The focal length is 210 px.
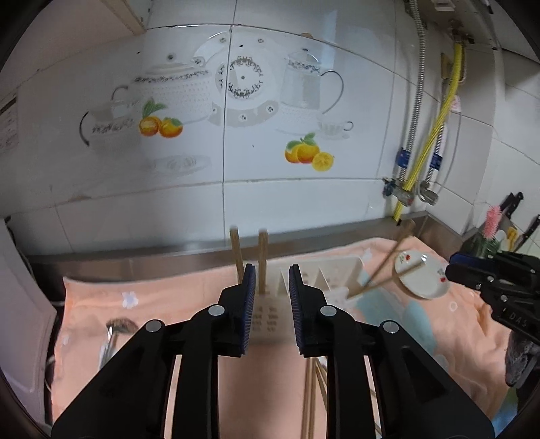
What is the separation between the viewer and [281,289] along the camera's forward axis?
0.30 meters

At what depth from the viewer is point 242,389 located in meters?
0.23

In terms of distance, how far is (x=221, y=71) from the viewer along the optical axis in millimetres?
229

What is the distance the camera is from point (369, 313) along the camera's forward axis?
1.228 feet

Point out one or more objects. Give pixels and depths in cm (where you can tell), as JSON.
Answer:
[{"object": "small white plate", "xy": [422, 274], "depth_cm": 45.6}, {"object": "pink brush", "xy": [493, 223]}, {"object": "cream slotted utensil holder", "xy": [321, 277], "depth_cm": 31.7}, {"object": "metal spoon", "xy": [111, 334], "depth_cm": 23.1}]

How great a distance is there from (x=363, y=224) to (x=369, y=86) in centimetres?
31.4

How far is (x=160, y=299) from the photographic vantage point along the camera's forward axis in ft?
1.07

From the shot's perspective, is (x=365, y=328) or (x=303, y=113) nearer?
(x=365, y=328)

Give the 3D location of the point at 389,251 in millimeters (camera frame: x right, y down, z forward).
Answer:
(322, 91, 503)

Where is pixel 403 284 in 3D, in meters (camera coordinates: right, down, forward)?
(0.337, 0.170, 0.435)

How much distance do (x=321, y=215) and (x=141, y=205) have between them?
1.116 ft

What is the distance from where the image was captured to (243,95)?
258 mm

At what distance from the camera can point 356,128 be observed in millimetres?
343

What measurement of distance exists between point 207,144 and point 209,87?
0.08 meters

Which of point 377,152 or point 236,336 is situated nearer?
point 236,336

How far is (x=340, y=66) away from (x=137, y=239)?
0.46m

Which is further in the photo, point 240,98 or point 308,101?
point 308,101

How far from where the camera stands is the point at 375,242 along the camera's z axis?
0.48 m
